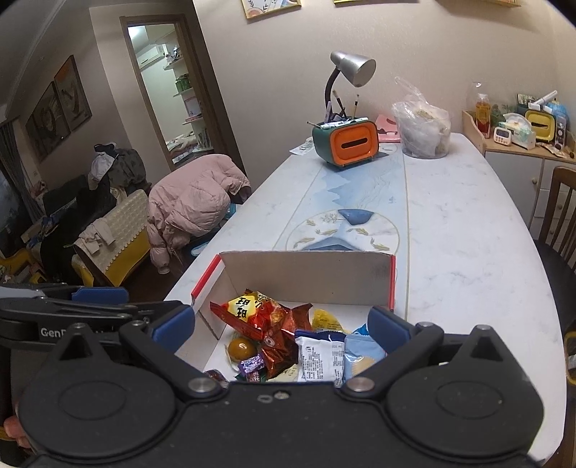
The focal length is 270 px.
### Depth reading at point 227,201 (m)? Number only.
1.25

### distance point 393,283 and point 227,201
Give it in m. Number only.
1.06

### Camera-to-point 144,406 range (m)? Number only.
0.04

